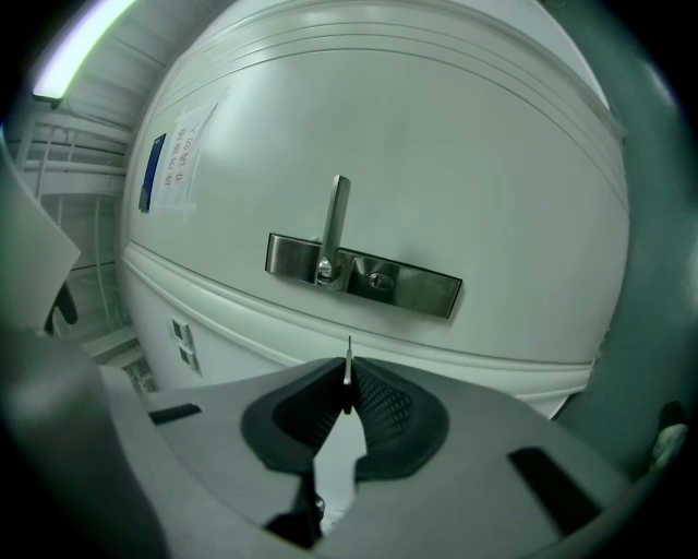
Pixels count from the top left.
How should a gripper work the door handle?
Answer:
Grip the lever near its free end and turn it gently about its pivot before pushing or pulling the door.
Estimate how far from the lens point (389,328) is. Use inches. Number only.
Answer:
10.6
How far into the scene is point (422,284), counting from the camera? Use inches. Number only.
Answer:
9.4
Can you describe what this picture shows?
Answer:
A wide-angle view from a gripper facing a pale door with a metal handle and lock plate, with a paper sign stuck on the door and a bright ceiling light at the upper left.
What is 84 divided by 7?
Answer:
It's 12.
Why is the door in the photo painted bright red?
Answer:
It isn't red; it's white.
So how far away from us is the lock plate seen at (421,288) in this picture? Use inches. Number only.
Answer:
9.4
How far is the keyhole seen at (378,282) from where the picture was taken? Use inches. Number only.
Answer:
9.7
